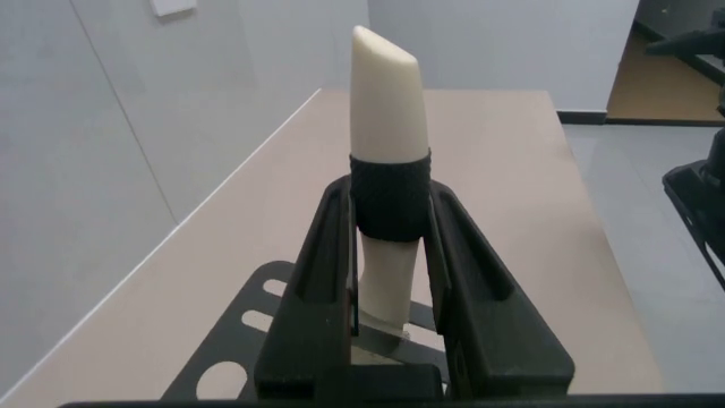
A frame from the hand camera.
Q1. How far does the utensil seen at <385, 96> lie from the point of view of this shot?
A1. 93 mm

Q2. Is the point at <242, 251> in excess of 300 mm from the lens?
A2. yes

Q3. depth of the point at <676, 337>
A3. 1065 mm

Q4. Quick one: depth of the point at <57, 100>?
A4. 373 mm

